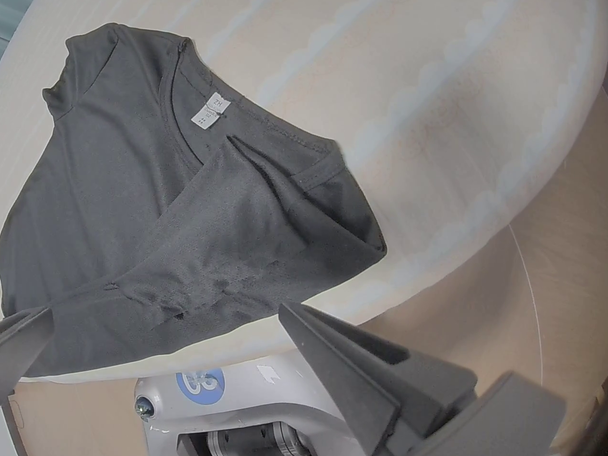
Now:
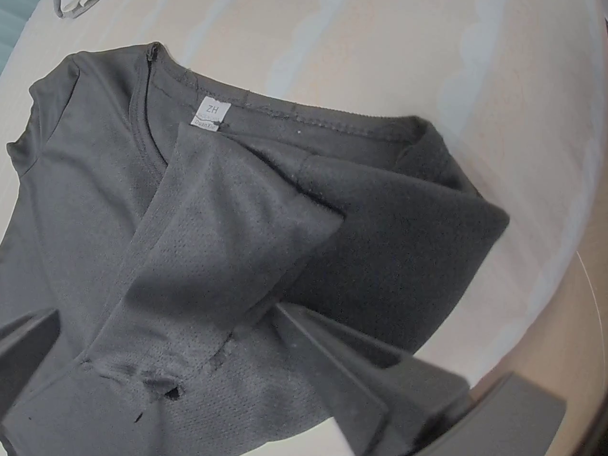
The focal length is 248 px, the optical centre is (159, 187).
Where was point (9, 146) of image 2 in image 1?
[45, 92]
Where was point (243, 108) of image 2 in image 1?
[237, 108]
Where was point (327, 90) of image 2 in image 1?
[291, 109]
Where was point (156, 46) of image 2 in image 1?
[186, 41]
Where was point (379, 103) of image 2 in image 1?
[319, 126]
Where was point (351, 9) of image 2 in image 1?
[328, 53]
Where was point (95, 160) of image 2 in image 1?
[127, 119]
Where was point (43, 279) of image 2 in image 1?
[72, 205]
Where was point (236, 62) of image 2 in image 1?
[241, 72]
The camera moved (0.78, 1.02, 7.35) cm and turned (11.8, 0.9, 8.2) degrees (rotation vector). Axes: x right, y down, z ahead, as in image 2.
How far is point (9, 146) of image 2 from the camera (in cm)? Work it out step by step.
Match in image 1: (45, 92)
Lens distortion: too large to triangulate
Estimated depth ~ 34.9 cm
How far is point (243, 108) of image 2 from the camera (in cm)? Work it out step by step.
Match in image 1: (237, 108)
Lens distortion: small
With the camera's turn undone = (237, 108) rotated by (-11.8, -0.9, -8.2) degrees = (221, 152)
Shift in y = 152 - 108 = 44 px
Pixels from centre = 152 - 187 = -35 px
Depth = (focal length * move down - pixels from centre * move ahead) / shift = (248 * 1.02 - (-35) * 7.35) / 44 = (252.96 - (-257.25)) / 44 = 510.21 / 44 = 11.6 cm
